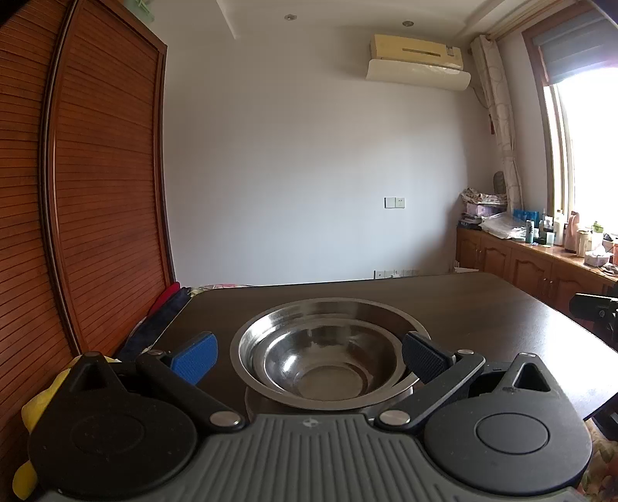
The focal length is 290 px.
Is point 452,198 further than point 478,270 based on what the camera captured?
Yes

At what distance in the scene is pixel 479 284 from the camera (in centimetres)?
52.2

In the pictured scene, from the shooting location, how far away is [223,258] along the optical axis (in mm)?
2220

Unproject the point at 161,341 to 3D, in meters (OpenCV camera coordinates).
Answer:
(-0.225, 0.108, 0.384)

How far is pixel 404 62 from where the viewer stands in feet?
5.314

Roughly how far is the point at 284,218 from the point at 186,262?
2.918 feet

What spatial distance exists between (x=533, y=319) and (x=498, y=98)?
2085 millimetres

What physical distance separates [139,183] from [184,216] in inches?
44.78

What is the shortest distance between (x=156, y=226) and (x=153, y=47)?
0.898 meters

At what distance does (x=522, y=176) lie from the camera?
5.365 ft

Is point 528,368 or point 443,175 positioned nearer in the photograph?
point 528,368

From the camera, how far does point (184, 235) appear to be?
2.167 meters

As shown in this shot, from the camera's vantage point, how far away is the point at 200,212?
2122 millimetres

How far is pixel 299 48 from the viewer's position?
178.3 cm

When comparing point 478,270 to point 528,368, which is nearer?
point 528,368

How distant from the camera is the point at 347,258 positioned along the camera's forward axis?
7.299 feet

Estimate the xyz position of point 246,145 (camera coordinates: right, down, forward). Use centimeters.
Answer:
(-48.3, -93.2, 199.7)
